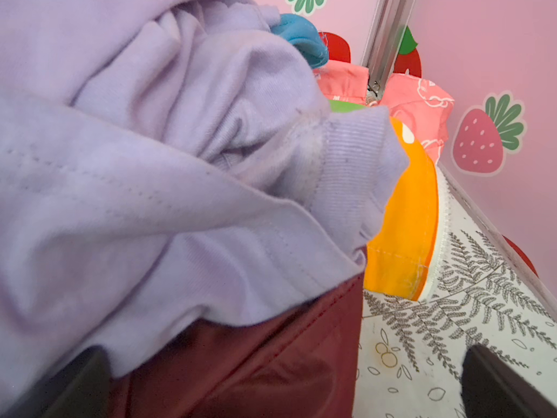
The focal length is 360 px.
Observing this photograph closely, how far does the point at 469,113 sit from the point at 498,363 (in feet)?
1.152

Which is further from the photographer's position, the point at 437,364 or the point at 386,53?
the point at 386,53

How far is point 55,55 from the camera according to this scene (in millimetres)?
88

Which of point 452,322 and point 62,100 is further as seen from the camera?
point 452,322

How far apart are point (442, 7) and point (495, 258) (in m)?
0.277

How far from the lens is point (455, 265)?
0.267m

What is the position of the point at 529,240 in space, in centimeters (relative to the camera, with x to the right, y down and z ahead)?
(22.7, 2.5, 32.8)

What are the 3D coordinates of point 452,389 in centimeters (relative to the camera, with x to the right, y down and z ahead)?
(9.5, 9.0, 20.9)

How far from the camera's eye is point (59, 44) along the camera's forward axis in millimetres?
89

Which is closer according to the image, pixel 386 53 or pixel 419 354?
pixel 419 354

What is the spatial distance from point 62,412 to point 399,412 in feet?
0.548

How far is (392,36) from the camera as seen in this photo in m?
0.471

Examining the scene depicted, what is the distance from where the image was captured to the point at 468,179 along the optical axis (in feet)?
1.281

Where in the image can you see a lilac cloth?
(8, 138)

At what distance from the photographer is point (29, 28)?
0.089 meters

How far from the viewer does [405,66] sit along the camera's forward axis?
469mm

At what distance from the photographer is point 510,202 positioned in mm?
341

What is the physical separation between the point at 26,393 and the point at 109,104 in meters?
0.060
